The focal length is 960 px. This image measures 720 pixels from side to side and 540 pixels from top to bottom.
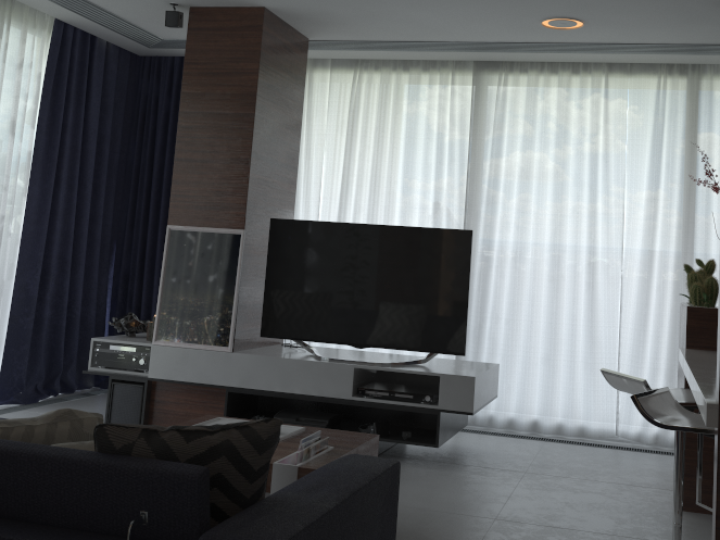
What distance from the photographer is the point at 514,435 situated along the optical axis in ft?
21.4

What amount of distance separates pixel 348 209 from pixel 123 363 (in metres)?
2.03

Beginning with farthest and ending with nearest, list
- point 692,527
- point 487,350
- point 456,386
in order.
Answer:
1. point 487,350
2. point 456,386
3. point 692,527

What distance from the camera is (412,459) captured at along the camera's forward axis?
553 cm

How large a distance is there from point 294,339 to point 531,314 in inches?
71.0

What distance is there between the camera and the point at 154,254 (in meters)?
7.44

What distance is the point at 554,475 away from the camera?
5.33m

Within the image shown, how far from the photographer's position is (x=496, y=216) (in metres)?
6.76

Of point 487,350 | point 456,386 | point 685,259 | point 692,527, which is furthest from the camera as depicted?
point 487,350

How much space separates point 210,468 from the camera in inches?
88.1

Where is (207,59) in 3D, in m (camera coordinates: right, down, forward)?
(-0.93, -1.28, 5.77)

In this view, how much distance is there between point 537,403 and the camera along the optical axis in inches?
262

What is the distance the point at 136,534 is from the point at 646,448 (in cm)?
486

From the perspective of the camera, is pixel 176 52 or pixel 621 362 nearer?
pixel 621 362

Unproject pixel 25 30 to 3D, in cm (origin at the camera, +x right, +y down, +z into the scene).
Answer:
(-216, -154, 615)

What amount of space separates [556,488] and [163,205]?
12.4 feet

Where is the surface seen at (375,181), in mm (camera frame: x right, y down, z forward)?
(111, -640, 6974)

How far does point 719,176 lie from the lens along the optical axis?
632 centimetres

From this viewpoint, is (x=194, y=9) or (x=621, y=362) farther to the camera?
(x=621, y=362)

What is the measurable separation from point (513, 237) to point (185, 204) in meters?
2.33

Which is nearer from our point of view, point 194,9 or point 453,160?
point 194,9

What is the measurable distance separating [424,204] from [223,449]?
480 cm

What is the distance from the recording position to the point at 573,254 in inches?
259
